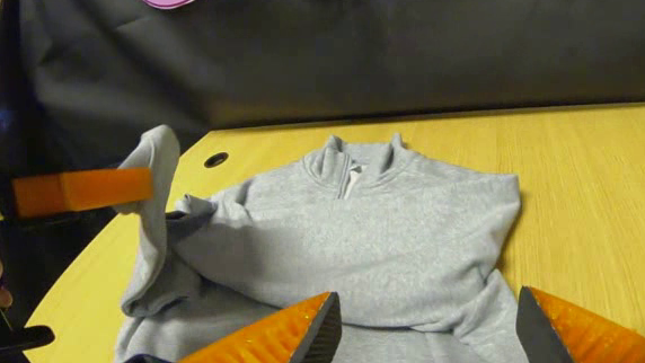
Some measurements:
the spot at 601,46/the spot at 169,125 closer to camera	The spot at 601,46
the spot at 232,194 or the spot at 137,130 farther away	The spot at 137,130
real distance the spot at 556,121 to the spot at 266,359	57.5cm
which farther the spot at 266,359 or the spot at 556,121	The spot at 556,121
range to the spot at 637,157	35.5cm
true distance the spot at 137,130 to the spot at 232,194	38.9cm
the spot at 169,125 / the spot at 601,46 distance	86.0cm
